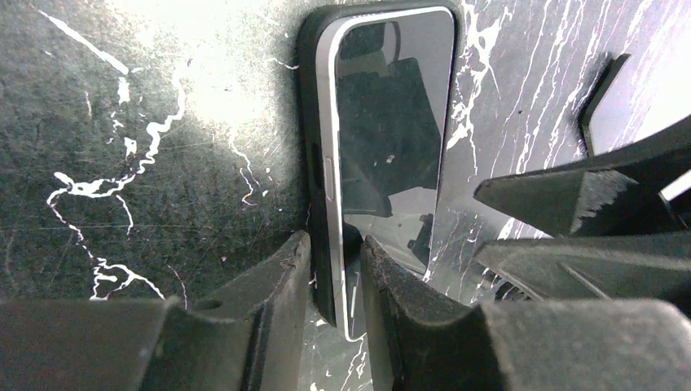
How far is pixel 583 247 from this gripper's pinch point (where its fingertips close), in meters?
0.107

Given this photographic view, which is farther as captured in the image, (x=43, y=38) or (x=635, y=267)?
(x=635, y=267)

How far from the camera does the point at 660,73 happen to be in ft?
1.499

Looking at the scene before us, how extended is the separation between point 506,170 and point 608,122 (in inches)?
8.11

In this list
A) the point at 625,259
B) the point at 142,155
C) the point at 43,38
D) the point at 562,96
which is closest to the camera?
the point at 43,38

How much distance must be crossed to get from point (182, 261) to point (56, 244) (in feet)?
0.120

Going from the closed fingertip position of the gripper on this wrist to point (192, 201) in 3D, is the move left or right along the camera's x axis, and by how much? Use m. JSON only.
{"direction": "left", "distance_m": 0.046}

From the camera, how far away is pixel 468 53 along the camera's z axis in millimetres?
177

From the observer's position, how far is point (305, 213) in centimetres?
15.1

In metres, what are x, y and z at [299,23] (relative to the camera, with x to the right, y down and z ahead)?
(-0.013, -0.057, 0.113)

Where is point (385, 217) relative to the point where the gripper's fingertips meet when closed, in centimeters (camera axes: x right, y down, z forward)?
(2.3, -0.9, 1.0)

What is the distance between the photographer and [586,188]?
18.8 centimetres

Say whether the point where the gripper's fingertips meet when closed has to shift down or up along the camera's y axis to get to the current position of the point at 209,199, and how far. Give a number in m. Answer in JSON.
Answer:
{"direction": "up", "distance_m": 0.018}

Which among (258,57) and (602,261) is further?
(602,261)

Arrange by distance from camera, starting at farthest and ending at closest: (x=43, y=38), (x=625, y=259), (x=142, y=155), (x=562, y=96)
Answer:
(x=562, y=96)
(x=625, y=259)
(x=142, y=155)
(x=43, y=38)

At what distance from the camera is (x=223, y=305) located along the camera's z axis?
73 millimetres

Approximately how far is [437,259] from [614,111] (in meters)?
0.297

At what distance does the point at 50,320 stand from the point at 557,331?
0.047m

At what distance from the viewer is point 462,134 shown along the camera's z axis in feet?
0.675

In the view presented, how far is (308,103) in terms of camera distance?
0.121 meters

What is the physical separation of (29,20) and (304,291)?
0.102 metres

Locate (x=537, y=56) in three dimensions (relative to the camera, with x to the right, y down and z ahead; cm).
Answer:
(12.7, -9.1, 22.4)

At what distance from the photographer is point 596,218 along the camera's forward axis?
196 mm

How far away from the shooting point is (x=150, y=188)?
0.105m

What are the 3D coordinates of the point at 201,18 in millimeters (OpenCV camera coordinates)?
(-37, -49, 95)

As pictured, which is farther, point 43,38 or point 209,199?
point 209,199

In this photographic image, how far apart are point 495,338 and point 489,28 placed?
7.45 inches
